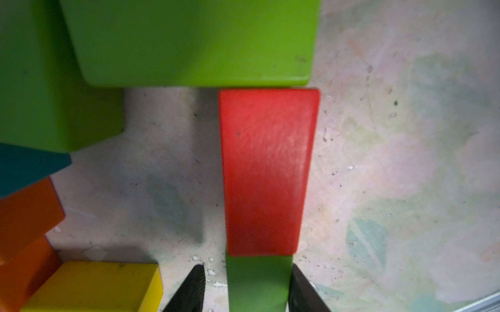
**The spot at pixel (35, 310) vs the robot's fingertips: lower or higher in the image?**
lower

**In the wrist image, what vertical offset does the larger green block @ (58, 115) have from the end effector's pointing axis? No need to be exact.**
8 cm up

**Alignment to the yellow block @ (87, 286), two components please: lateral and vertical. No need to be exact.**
9 cm left; 2 cm down

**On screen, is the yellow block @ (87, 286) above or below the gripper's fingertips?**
below

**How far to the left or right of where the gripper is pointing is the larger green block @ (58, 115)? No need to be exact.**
5 cm left

